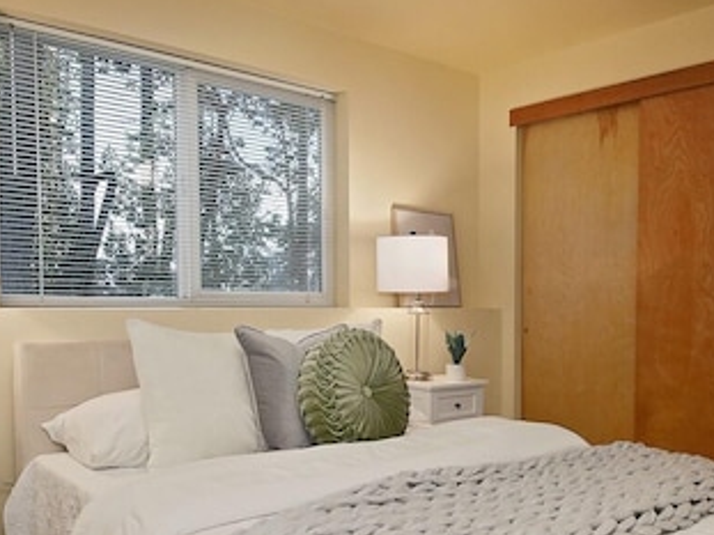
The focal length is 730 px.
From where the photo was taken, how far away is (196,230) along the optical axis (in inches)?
130

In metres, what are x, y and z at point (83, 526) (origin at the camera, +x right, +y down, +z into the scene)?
(-0.63, 0.61, 1.72)

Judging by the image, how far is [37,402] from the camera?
2.58 m

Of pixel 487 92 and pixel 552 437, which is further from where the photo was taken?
pixel 487 92

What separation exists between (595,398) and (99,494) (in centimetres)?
264

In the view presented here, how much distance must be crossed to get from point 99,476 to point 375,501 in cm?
102

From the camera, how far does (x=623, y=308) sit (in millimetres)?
3573

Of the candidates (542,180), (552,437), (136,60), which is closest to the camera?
(552,437)

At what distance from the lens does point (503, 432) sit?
2265 mm

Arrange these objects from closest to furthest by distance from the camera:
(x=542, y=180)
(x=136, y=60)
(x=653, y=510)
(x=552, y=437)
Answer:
1. (x=653, y=510)
2. (x=552, y=437)
3. (x=136, y=60)
4. (x=542, y=180)

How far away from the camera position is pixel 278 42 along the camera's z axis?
3.47 metres

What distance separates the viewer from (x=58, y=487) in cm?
221

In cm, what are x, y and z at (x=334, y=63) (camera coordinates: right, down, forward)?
(-10, -97, 365)

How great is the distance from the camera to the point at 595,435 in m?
3.67

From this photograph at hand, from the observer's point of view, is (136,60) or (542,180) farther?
(542,180)

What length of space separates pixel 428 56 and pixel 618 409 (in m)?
2.09

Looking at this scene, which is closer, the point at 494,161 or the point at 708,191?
the point at 708,191

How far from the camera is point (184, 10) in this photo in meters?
3.21

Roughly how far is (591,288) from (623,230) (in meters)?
0.34

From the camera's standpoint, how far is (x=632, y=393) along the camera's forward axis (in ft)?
11.5

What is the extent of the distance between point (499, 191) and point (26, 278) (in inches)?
97.0

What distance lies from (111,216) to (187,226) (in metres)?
0.32

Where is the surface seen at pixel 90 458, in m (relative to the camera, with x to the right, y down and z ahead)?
(-0.81, 0.59, 2.27)
